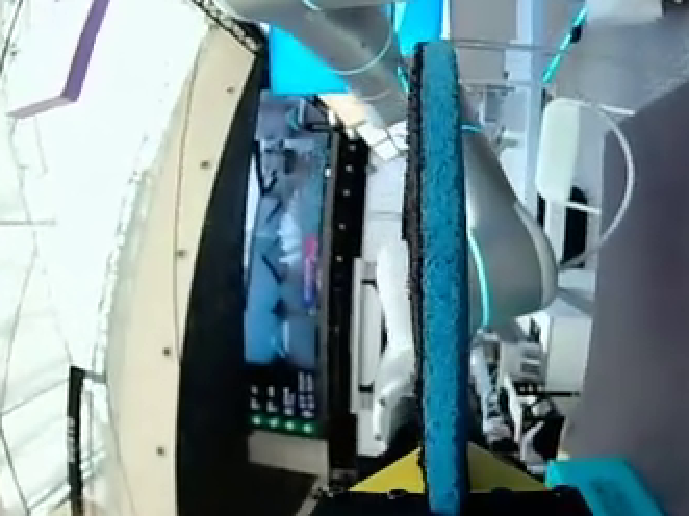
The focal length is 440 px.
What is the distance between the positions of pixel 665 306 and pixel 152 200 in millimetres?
5927

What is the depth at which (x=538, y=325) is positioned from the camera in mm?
2607

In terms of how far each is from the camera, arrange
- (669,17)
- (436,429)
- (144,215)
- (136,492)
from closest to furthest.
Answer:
(436,429)
(669,17)
(136,492)
(144,215)

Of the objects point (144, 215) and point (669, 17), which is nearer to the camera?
point (669, 17)

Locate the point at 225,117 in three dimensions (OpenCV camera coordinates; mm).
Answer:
(-1775, -1973, 5963)

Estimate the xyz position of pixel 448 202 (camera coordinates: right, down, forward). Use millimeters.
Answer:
(17, -9, 72)

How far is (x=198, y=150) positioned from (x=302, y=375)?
12.111ft

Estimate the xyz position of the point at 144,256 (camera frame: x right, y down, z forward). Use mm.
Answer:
(-2730, -38, 5533)

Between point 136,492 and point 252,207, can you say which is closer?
point 136,492

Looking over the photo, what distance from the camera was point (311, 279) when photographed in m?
6.667

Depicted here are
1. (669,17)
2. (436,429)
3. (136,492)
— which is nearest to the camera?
(436,429)

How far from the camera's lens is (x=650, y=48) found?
1844 millimetres

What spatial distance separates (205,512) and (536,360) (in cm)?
547.0

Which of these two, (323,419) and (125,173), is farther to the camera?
(323,419)

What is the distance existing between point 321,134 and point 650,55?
5.267m

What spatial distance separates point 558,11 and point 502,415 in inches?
109.12

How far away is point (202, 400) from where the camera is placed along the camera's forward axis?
602.9cm

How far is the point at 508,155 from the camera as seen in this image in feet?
6.448

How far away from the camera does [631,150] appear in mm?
688

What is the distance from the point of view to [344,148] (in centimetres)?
672.1

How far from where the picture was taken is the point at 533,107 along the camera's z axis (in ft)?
5.914

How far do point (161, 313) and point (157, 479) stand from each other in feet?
7.081

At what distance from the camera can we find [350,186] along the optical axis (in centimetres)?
670.9
